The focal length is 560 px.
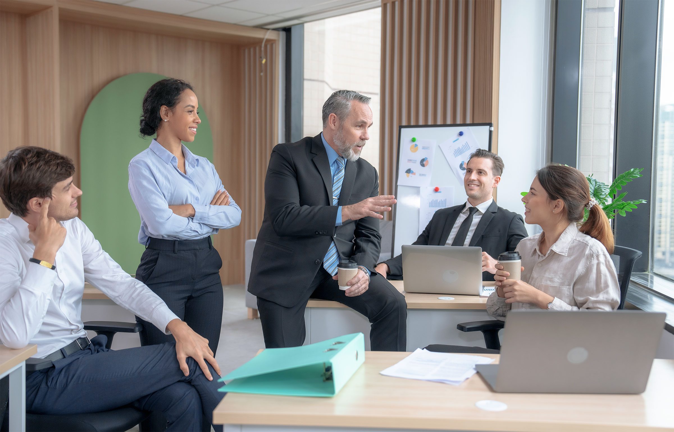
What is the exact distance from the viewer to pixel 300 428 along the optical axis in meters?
1.15

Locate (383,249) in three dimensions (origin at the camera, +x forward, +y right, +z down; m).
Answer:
(5.30, 0.44, 0.32)

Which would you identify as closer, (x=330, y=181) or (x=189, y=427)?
(x=189, y=427)

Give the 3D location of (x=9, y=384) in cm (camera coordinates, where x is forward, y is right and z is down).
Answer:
(152, -89, 46)

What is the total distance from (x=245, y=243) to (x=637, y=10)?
3715 millimetres

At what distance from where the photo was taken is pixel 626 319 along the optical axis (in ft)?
3.90

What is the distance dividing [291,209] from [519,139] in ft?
7.45

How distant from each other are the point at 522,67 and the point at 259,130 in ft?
11.8

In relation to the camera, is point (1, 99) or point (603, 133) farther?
point (1, 99)

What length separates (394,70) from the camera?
17.3ft

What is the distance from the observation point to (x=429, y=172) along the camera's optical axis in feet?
13.6

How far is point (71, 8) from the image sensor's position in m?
5.35

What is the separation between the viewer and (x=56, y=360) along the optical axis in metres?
1.72

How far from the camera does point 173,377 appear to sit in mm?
1757

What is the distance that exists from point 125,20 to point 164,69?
0.77 meters

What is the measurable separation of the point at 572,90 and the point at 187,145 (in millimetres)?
4232

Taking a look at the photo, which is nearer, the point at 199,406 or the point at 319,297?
the point at 199,406

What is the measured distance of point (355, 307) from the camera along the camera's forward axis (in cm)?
243

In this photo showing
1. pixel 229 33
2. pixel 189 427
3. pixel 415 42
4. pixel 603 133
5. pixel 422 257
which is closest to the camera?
pixel 189 427

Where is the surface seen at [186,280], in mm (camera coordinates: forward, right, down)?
(2359, -637, 273)

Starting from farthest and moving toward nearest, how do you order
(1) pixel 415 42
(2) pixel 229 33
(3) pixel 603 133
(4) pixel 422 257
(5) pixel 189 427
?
(2) pixel 229 33 > (1) pixel 415 42 > (3) pixel 603 133 > (4) pixel 422 257 > (5) pixel 189 427

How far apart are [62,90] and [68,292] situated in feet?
15.1

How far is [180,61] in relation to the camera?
6.52m
